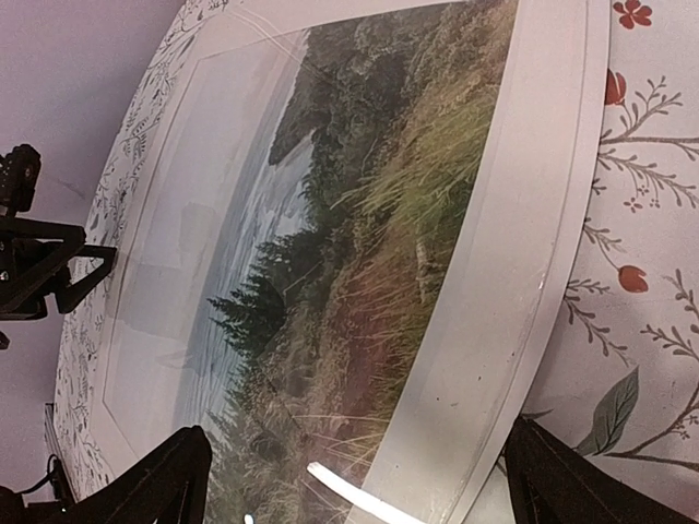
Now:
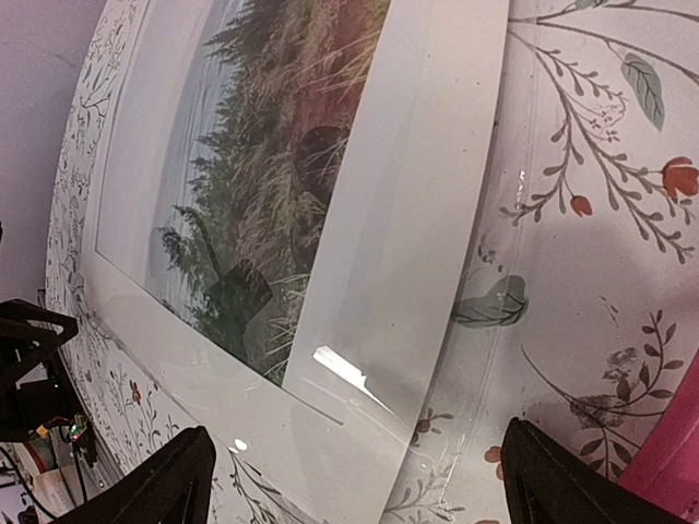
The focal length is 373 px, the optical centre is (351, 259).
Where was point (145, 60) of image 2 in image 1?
[146, 272]
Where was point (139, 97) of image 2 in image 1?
[142, 314]
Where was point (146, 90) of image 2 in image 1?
[149, 313]
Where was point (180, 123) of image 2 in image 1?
[184, 389]
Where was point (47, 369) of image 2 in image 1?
[54, 487]
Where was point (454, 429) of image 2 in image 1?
out of view
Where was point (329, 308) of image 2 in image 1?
out of view
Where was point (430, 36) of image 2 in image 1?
[423, 457]
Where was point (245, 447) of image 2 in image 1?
out of view
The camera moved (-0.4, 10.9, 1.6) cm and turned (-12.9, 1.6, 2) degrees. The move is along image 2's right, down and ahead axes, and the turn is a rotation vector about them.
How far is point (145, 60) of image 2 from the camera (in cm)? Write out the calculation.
Same point in image 1: (146, 272)
Lens distortion: too large to triangulate
Estimated depth ~ 22.2 cm
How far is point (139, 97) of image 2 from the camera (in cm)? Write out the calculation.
Same point in image 1: (142, 314)
Lens distortion: too large to triangulate
Estimated depth ~ 22.3 cm
